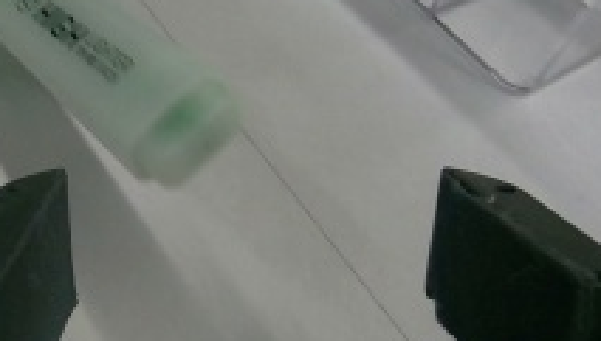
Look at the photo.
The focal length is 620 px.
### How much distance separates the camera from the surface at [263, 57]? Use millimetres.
208 millimetres.

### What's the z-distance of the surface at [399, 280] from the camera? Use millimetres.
174 millimetres.

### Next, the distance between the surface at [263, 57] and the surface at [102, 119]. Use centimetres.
9.4 centimetres.

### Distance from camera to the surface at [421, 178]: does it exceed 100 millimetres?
Yes.

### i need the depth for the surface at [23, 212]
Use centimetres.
7.8 centimetres.

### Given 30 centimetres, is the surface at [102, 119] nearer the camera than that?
Yes.

